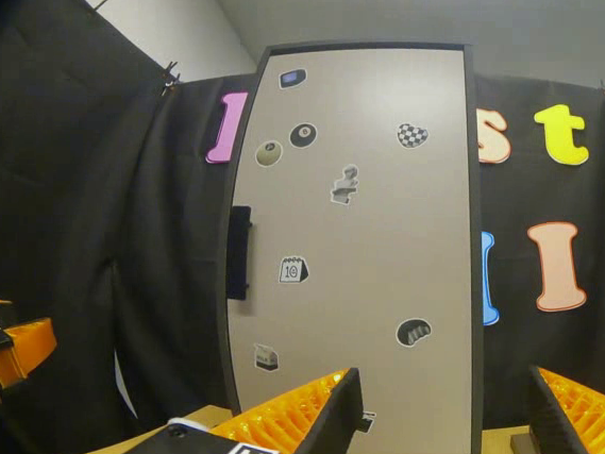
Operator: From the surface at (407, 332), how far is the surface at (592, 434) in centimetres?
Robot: 36.1
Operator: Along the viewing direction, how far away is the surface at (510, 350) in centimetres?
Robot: 81.3
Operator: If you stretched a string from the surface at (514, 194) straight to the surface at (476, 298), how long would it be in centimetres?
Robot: 69.3
